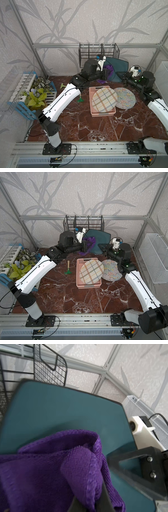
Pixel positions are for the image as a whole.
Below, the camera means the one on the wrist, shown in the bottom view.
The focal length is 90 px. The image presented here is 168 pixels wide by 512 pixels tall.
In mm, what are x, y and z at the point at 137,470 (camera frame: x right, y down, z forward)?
(81, 61, 136)

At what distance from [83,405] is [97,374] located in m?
0.56

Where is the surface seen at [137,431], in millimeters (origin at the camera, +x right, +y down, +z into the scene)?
(110, 7, 183)

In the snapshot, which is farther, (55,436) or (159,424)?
(159,424)

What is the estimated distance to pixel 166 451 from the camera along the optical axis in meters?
0.14

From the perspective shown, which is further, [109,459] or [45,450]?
[109,459]

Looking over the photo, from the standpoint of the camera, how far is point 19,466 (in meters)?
0.08

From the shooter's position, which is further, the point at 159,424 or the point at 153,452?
the point at 159,424

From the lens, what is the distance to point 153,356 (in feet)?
1.42

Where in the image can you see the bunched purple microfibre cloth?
[44,467]

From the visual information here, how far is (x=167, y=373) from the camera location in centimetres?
41.2

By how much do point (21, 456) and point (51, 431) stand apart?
32 millimetres

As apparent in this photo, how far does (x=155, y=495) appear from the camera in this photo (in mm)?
111

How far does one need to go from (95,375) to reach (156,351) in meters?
0.33

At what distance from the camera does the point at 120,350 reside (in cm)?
52.7

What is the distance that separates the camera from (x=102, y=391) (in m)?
0.68

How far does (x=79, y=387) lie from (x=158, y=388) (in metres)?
0.43

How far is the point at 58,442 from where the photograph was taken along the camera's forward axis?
9.2 cm
